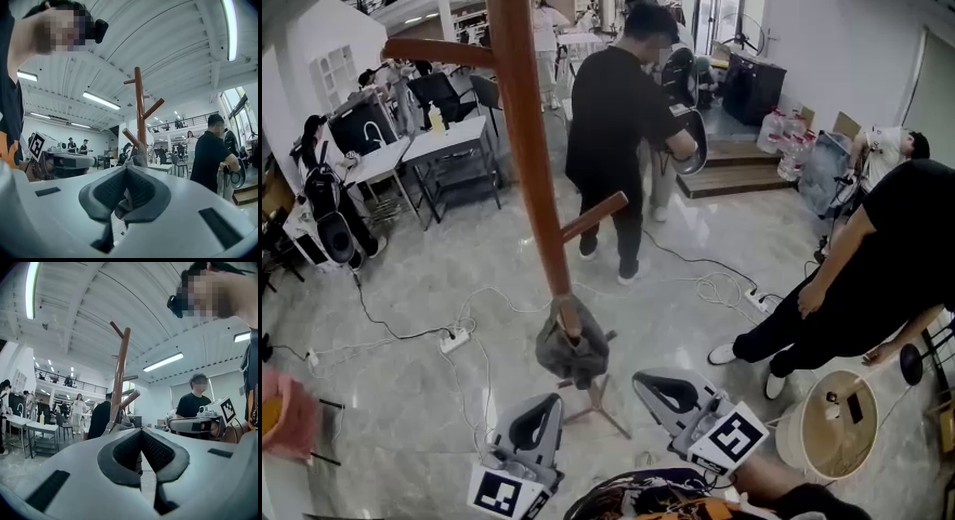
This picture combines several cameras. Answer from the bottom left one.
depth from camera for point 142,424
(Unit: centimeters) Roughly 431.2 centimeters
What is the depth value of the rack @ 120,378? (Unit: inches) Roughly 10.6 inches
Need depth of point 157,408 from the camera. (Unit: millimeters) Roughly 3710 millimeters
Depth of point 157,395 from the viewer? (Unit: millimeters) Roughly 3814 millimeters
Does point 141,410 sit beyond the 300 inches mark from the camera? No
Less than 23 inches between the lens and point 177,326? No
